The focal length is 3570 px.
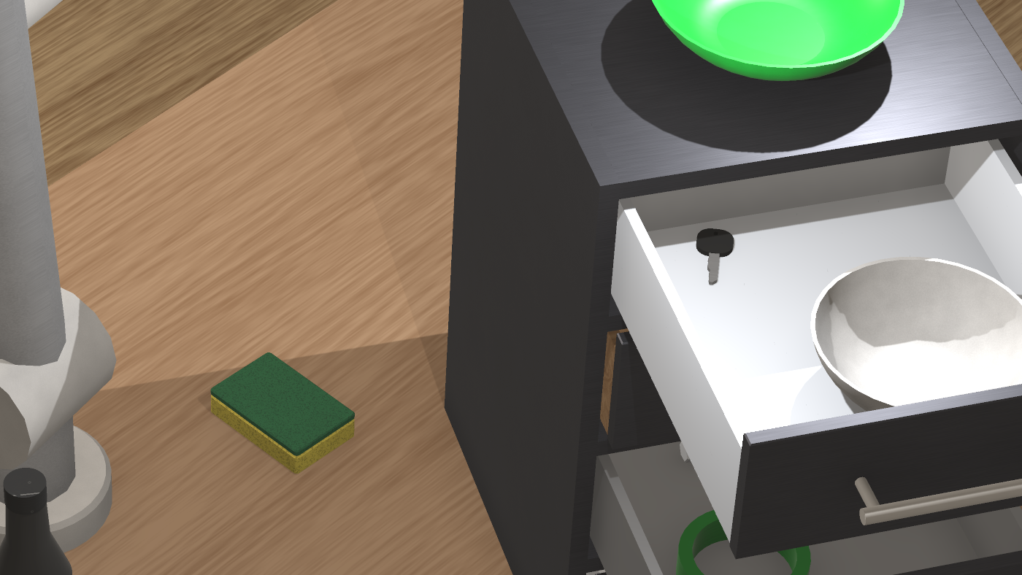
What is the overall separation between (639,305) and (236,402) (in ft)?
1.849

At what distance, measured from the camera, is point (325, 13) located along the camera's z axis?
3312 mm

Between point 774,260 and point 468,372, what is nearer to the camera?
point 774,260

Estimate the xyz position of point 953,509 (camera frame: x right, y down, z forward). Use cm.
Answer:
(28.7, 14.4, 231.5)

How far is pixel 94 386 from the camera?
2.732 metres

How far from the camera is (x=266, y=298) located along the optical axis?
9.881 ft

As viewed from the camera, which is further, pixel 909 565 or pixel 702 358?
pixel 909 565

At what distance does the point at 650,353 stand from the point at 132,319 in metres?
0.713

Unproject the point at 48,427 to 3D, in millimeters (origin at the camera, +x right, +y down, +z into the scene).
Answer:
(-348, 105, 2689)

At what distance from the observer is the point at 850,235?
2527mm

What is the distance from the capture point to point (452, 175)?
10.318 feet

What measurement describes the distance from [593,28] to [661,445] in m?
0.367

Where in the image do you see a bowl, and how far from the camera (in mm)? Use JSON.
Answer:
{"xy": [917, 332], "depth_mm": 2441}

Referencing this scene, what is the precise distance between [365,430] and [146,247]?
0.954 feet

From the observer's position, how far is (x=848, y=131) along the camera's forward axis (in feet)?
7.965

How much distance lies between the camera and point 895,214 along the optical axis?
2.546 metres

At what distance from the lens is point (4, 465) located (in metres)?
2.707
